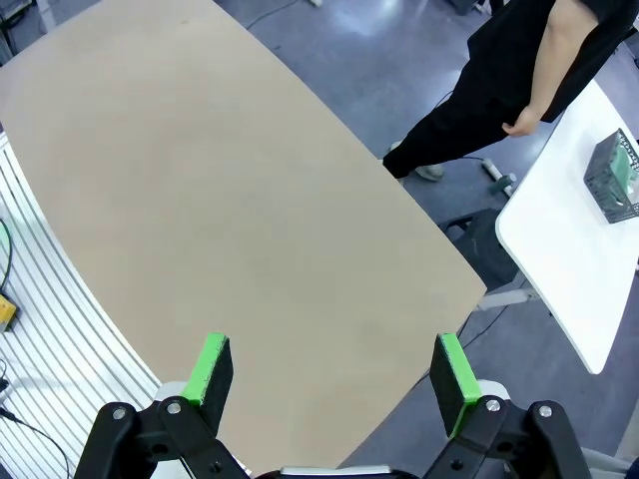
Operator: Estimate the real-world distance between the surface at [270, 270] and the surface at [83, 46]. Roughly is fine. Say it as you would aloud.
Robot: Seven hundred five millimetres
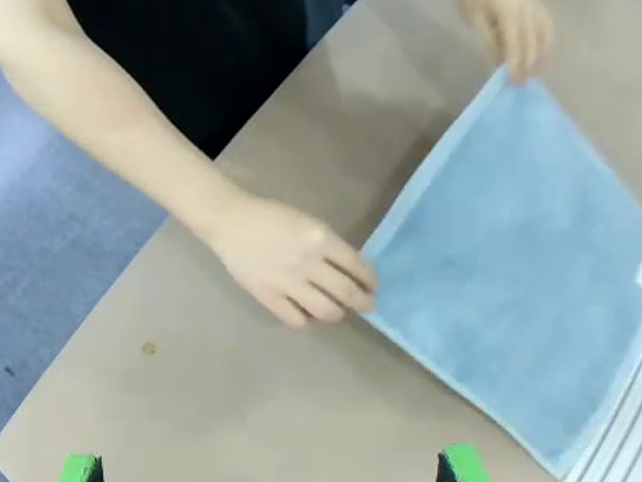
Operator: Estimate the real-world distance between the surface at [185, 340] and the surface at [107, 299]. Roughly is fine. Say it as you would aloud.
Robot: One hundred twenty-nine millimetres
